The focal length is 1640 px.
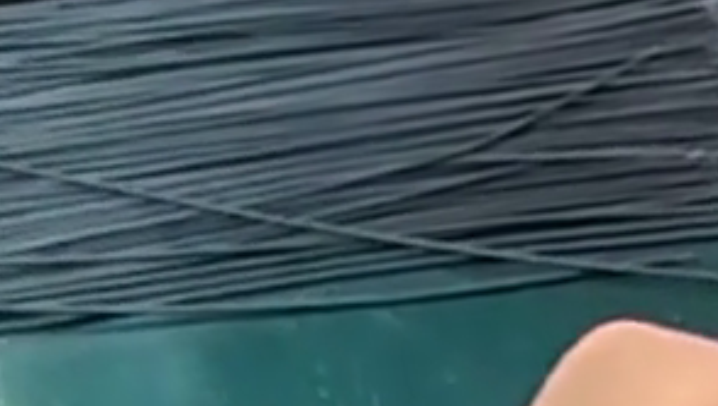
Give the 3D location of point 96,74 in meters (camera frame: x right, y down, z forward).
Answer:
(-0.057, -0.028, 0.356)

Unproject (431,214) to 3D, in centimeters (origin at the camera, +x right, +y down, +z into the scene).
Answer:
(1.4, 0.2, 32.6)

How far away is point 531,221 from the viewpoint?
324 millimetres

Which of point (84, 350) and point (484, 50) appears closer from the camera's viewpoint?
point (84, 350)

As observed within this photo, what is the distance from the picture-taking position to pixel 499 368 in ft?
0.992

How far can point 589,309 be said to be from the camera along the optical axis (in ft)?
1.021

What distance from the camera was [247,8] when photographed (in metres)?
0.370

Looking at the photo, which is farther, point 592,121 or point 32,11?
point 32,11

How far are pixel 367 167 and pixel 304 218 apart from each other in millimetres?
18

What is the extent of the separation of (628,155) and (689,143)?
0.013m

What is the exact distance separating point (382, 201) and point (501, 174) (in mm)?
25

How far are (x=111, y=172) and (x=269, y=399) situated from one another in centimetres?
6.4

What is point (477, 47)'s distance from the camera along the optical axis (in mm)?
352

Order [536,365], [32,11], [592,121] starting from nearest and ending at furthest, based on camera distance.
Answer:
[536,365], [592,121], [32,11]

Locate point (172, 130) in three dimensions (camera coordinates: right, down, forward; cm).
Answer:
(-3.9, -1.5, 34.2)

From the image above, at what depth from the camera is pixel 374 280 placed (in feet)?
1.040

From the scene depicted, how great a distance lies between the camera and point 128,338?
31.3 centimetres

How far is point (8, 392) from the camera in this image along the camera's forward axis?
11.95 inches

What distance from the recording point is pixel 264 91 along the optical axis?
349 millimetres

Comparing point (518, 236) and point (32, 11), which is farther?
point (32, 11)

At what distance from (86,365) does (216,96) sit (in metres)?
0.069

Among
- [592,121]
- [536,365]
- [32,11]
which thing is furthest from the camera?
[32,11]
